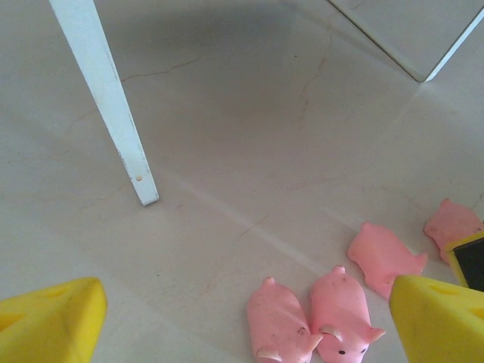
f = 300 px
Relative to my gripper, is the white shelf leg at x=114, y=105 on the left or the right? Answer: Looks like left.
To aim straight at the white shelf leg at x=114, y=105, how far up or down in the end effector's frame should the gripper travel? Roughly is fine. Answer: That's 5 centimetres up, gripper frame.
In gripper-forward terms, how far away is the white shelf leg at x=114, y=105 from the tips? Roughly is fine. Answer: 5 centimetres more.
